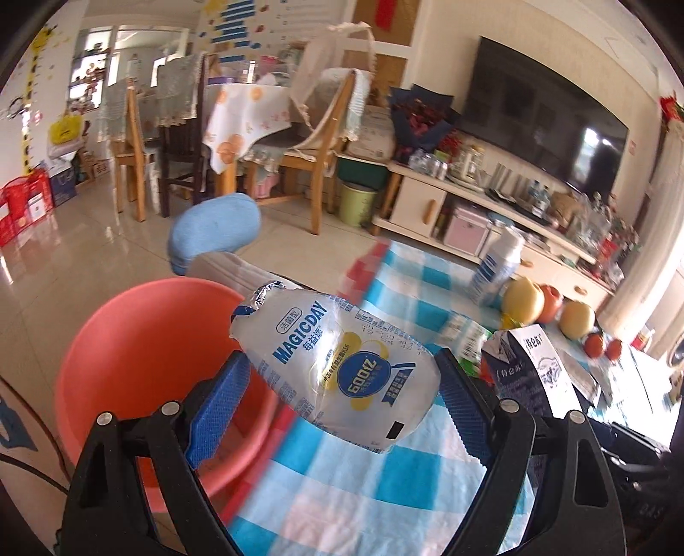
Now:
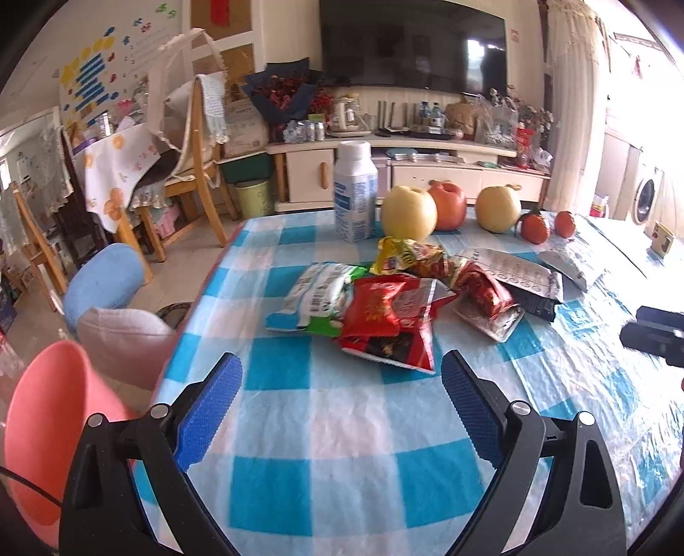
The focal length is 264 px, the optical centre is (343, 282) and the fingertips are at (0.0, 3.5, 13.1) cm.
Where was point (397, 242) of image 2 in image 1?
[514, 322]
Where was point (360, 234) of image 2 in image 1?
[485, 301]
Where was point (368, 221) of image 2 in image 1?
[495, 294]
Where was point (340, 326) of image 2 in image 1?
[479, 371]
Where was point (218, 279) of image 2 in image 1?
[376, 289]
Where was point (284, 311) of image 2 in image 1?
[440, 345]
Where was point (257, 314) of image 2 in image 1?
[411, 337]
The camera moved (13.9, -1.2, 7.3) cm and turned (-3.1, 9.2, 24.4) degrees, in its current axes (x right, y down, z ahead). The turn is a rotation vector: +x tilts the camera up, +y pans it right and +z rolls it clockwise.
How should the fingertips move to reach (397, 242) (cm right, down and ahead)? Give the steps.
In image 1: (514, 322)
Lens distortion: too large to triangulate
Estimated depth ≈ 30.3 cm
Right of the camera ≈ 6.3 cm
Down from the camera ≈ -4.8 cm
Offset = (right, down, depth) - fingertips = (6.3, -4.8, 30.3) - (0.0, 3.5, 13.1) = (6.3, -8.3, 17.2) cm
Between the fingers? no
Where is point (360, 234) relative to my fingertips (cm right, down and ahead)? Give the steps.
In image 1: (485, 301)
Lens distortion: too large to triangulate
Estimated depth ≈ 35.7 cm
Right of the camera ≈ 2.2 cm
Down from the camera ≈ -6.7 cm
Offset = (right, down, depth) - fingertips = (2.2, -6.7, 35.7) - (0.0, 3.5, 13.1) = (2.2, -10.2, 22.6) cm
Between the fingers? no
